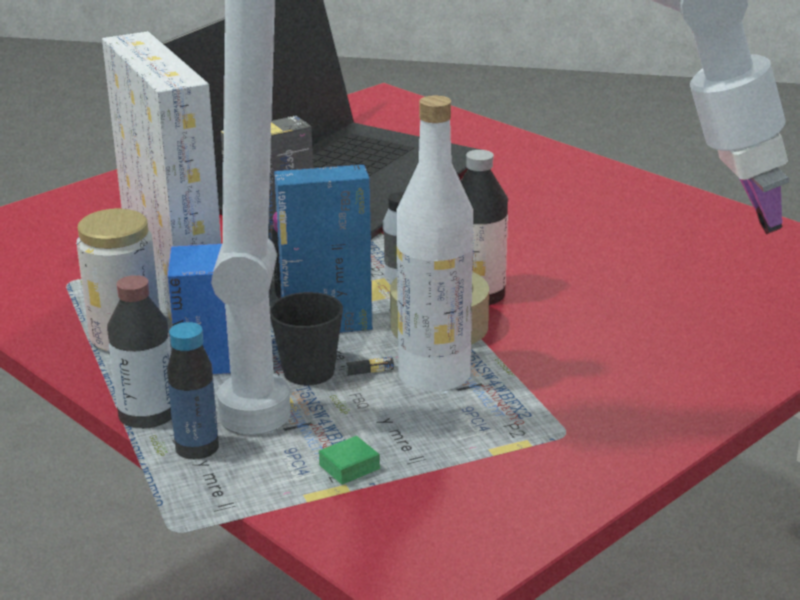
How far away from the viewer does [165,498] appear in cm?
123.7

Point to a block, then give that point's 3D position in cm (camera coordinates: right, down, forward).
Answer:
[349, 459], at (-4.7, 14.8, 125.5)

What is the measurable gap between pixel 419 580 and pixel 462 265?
343 mm

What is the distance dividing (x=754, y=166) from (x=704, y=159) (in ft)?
9.208

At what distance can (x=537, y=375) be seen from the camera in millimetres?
1422

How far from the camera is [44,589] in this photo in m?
2.269

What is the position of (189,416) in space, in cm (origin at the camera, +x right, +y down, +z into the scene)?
(-19.7, 10.9, 126.8)

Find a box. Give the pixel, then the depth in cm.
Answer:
[327, 238], 144.8 cm

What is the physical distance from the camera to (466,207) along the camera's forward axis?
1325mm

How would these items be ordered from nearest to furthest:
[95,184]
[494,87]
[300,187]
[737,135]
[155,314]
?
[737,135] < [155,314] < [300,187] < [95,184] < [494,87]

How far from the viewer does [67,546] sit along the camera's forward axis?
237.0 cm

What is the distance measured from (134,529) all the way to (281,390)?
1.179 metres

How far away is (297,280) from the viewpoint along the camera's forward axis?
146.5cm

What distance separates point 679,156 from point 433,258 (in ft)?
9.026

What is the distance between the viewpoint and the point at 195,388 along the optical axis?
4.117ft

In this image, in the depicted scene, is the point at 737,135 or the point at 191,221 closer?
the point at 737,135

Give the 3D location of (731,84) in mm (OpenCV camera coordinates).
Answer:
(282, -183, 1149)

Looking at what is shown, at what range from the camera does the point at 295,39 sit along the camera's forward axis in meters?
1.940

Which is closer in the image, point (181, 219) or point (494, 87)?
point (181, 219)
